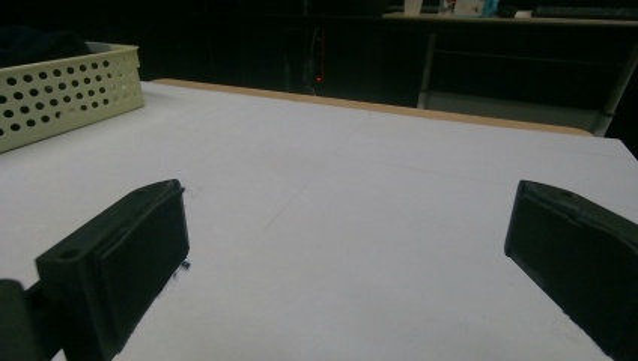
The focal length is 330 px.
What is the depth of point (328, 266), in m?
0.205
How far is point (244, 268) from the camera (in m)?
0.203
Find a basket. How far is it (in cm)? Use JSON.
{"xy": [68, 91], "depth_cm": 39.0}
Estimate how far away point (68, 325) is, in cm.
5.6
